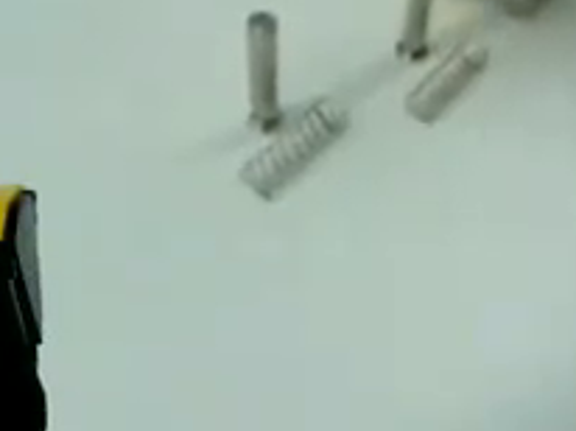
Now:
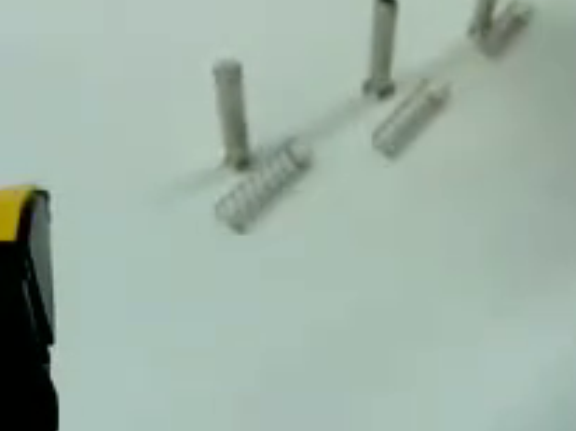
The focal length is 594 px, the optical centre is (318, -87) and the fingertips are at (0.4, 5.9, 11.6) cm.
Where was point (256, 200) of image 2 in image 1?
[285, 164]
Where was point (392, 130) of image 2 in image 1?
[427, 94]
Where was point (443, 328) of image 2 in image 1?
[478, 307]
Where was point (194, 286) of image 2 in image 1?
[219, 257]
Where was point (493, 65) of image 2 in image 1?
[529, 31]
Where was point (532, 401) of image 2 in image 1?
[550, 383]
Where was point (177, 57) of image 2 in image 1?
[200, 13]
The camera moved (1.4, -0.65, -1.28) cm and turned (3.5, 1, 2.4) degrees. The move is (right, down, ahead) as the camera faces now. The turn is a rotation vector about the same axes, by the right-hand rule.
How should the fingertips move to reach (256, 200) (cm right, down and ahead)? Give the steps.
In image 1: (285, 164)
Lens distortion: too large to triangulate
Estimated depth: about 23.8 cm
Right of the camera: about -2.7 cm
Down from the camera: about 12.6 cm
Offset = (right, down, depth) - fingertips = (-2.7, 12.6, 23.8) - (0.4, 5.9, 11.6) = (-3.1, 6.7, 12.2) cm
Would the fingertips close on that exact spot? no
